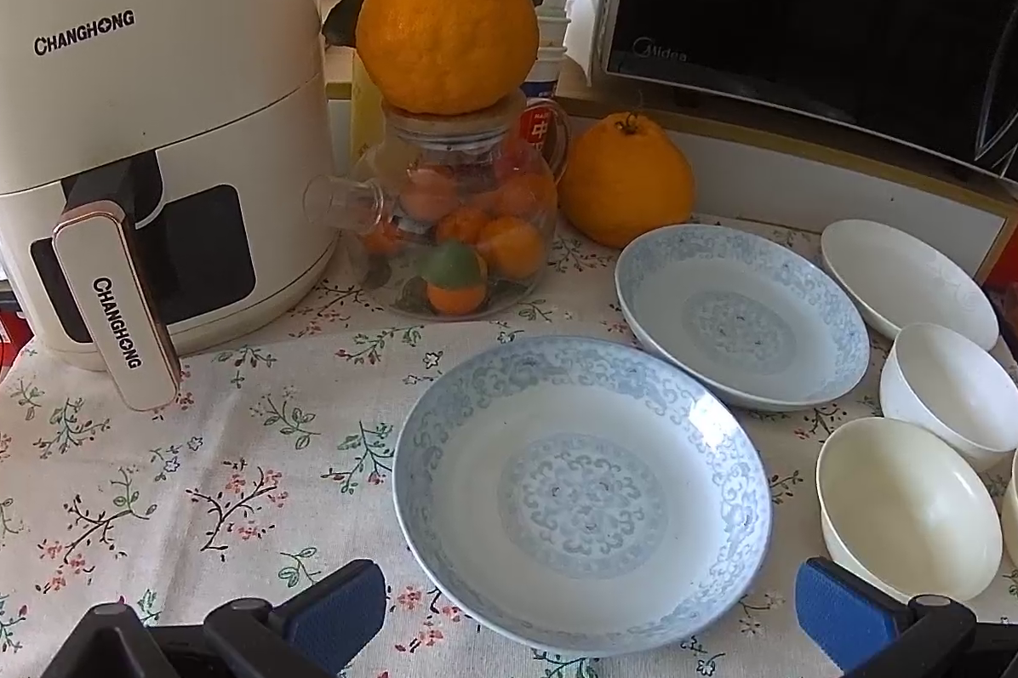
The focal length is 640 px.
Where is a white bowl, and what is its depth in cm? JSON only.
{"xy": [909, 515], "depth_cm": 32.8}
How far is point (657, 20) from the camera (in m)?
0.375
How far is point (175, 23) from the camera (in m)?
0.195
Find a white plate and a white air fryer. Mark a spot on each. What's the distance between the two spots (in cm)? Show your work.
White plate: pixel (574, 489), depth ≈ 31.2 cm
White air fryer: pixel (128, 28), depth ≈ 18.1 cm
Difference across the image ≈ 28.1 cm
Depth difference = 31.2 − 18.1 = 13.1 cm
Distance = √(difference across the image² + depth difference²) = √(28.1² + 13.1²) = 31.0 cm
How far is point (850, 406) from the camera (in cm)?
38.9
